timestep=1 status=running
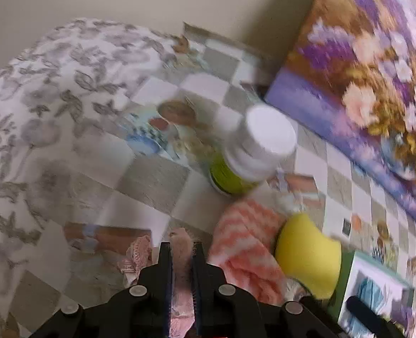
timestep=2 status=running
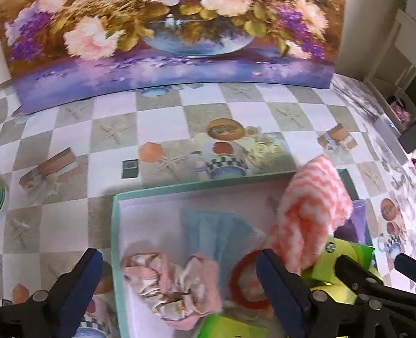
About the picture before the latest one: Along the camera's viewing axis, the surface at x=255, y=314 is 0.060 metres out.
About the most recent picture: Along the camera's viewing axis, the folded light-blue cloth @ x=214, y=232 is 0.199 metres out.
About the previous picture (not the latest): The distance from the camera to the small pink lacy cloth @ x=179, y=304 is 0.105 metres.
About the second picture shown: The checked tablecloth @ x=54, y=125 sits 0.271 metres from the camera.
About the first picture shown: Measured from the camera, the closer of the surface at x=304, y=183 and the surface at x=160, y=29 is the surface at x=304, y=183.
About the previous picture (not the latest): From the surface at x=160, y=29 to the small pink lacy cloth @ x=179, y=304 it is 0.484 metres.
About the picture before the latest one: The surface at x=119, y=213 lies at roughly 0.206 metres from the camera.
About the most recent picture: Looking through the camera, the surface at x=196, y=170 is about 0.259 metres away.
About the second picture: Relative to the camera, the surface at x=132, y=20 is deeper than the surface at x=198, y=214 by 0.035 metres.
